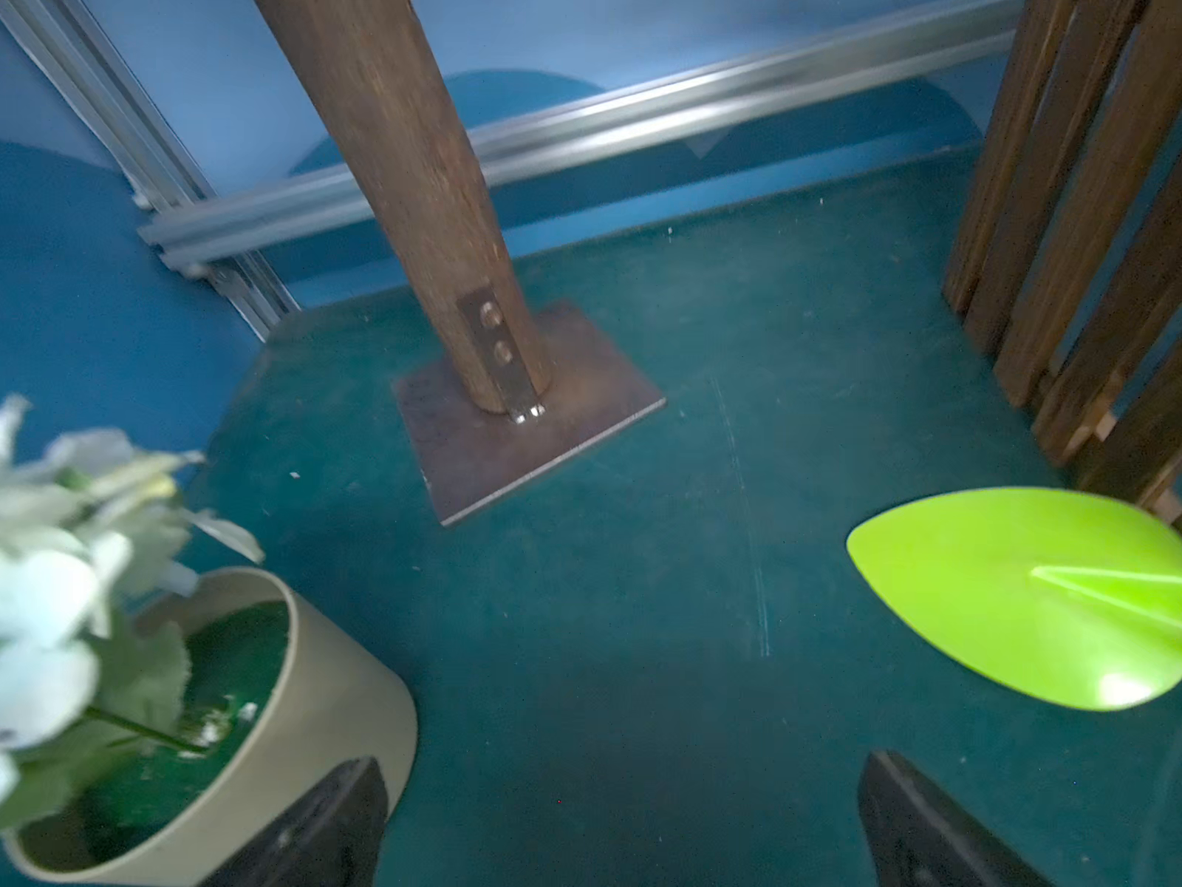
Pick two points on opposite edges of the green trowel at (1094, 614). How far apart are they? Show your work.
True size ≈ 7.2 cm
Edge pixels: (1080, 708), (1113, 499)
Apparent size = √((1113 − 1080)² + (708 − 499)²) = 212 px
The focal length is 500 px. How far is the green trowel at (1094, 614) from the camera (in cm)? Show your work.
Distance = focal length × true size ÷ apparent size = 500 × 7.2 ÷ 212 = 17.0 cm
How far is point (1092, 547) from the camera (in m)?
0.176
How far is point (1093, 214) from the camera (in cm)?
17.4
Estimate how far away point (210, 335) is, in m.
0.401
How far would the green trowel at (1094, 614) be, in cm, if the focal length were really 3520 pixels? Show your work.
Distance = focal length × true size ÷ apparent size = 3520 × 7.2 ÷ 212 = 119.5 cm
